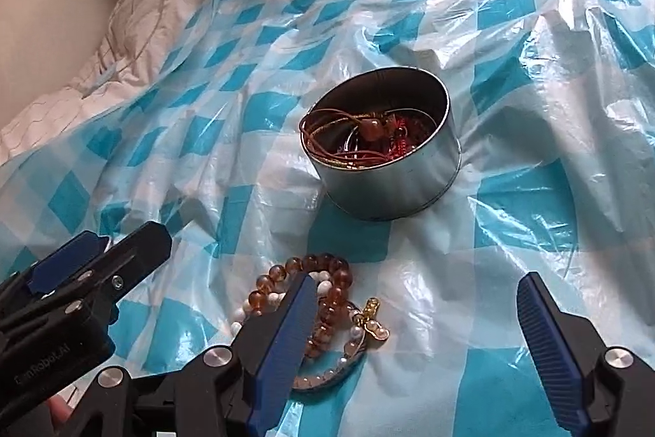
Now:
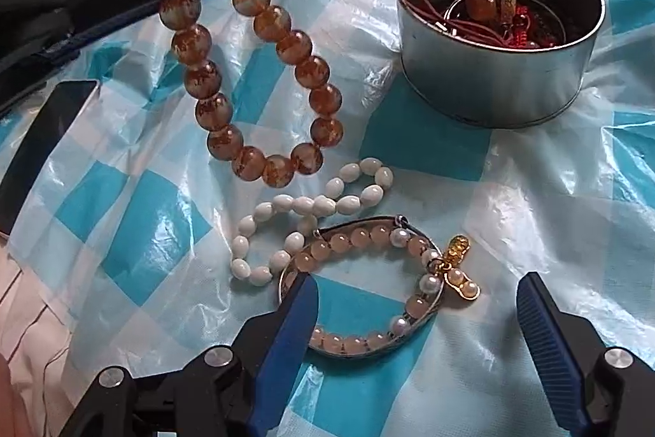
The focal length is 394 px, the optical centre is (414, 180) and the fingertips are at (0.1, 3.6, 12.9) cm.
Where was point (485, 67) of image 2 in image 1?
[372, 181]
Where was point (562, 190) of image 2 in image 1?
[440, 251]
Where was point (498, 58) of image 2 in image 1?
[378, 172]
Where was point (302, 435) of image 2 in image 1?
out of view
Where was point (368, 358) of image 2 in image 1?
[324, 387]
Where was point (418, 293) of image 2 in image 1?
[350, 340]
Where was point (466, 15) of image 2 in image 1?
[362, 139]
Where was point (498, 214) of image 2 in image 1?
[398, 279]
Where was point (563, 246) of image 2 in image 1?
[445, 290]
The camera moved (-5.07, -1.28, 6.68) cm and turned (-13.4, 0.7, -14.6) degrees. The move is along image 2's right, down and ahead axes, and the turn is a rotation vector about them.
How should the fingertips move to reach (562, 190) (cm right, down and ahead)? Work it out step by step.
Match in image 1: (440, 251)
Lens distortion: small
Without the rotation = (440, 251) rotated by (13.4, -0.7, 14.6) degrees = (428, 163)
Parallax in x = 428 − 562 = -134 px
Pixels from centre = 428 − 414 = 14 px
Depth = (focal length × move right − pixels from centre × move ahead) / parallax = (394 × (-5.07) − 14 × 6.68) / (-134) = (-1997.58 − 93.52) / (-134) = -2091.1 / (-134) = 15.6 cm
Right of the camera ≈ 6.2 cm
Down from the camera ≈ 0.4 cm
Offset = (right, down, depth) − fingertips = (6.2, 0.4, 15.6) − (0.1, 3.6, 12.9) = (6.1, -3.2, 2.7) cm
Between the fingers? no
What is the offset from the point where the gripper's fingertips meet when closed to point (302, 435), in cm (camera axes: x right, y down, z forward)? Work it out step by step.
Match in image 1: out of view, so can't triangulate
Depth by eye ≈ 11.0 cm
Right of the camera ≈ -3.8 cm
Down from the camera ≈ 8.7 cm
Offset = (right, down, depth) − fingertips = (-3.8, 8.7, 11.0) − (0.1, 3.6, 12.9) = (-3.9, 5.1, -1.9) cm
Between the fingers? no
